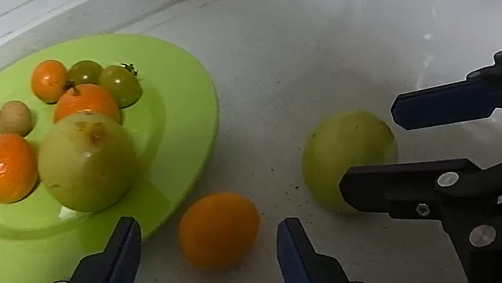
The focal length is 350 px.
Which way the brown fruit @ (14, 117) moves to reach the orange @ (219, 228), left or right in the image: right.
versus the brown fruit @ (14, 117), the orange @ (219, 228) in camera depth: closer
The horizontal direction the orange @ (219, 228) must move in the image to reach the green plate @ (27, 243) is left.
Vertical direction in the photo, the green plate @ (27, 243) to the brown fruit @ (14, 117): up.
